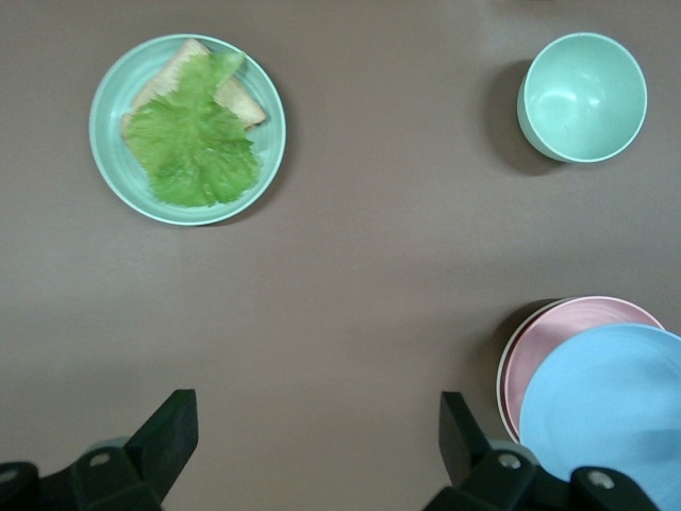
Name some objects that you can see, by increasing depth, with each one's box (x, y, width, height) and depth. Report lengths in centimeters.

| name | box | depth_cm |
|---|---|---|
| blue plate | [520, 324, 161, 187] | 38.8 |
| green lettuce leaf | [123, 53, 136, 154] | 41.8 |
| mint green plate | [89, 34, 197, 192] | 42.2 |
| bread slice | [122, 38, 144, 91] | 42.3 |
| white plate | [496, 298, 73, 144] | 45.2 |
| mint green bowl | [517, 33, 130, 130] | 45.8 |
| pink plate | [497, 296, 166, 146] | 45.9 |

